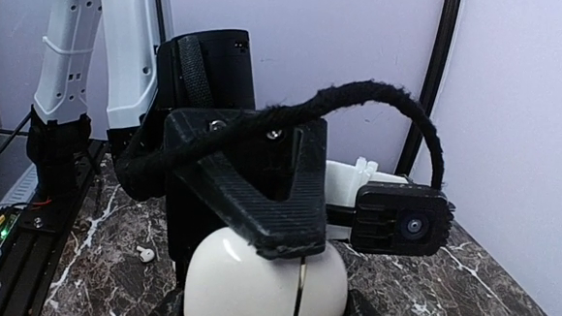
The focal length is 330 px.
Suppose the image is cut down the middle and the two halves trade places. Would the arm shells near (127, 13) then sit in the right-hand half?
(1) no
(2) yes
2
Hit the arm shells near (127, 13) from its left side, as seen in the image: would it move toward the picture's middle?
(1) no
(2) yes
2
